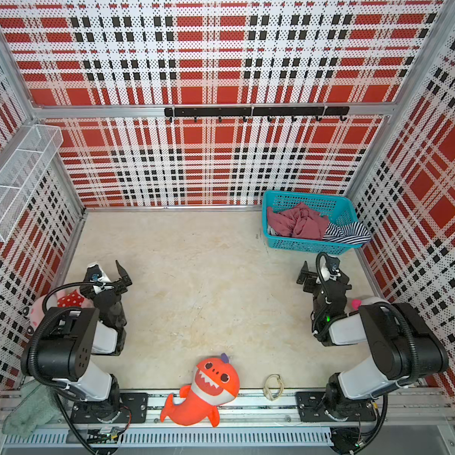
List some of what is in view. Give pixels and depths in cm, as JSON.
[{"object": "red shark plush toy", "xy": [218, 374], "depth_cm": 72.2}, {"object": "clear plastic ring loop", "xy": [275, 375], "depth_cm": 79.7}]
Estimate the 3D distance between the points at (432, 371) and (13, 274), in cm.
102.8
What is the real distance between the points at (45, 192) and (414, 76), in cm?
126.3
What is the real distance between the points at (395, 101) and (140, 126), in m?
0.846
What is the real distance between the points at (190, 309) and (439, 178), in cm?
82.7
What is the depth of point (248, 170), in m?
1.152
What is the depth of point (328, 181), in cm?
117.9
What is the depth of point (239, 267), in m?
1.054
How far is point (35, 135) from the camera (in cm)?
90.1
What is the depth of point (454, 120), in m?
0.728
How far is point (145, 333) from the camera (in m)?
0.893
